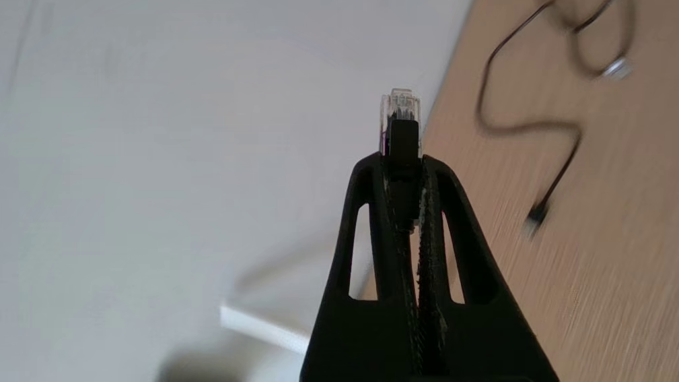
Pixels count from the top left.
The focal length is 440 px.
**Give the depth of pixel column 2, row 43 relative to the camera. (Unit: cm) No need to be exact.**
35

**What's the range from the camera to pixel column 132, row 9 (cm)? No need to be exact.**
38

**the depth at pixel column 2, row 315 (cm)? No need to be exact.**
37

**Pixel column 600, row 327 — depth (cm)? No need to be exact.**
30

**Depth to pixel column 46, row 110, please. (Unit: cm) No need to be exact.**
36

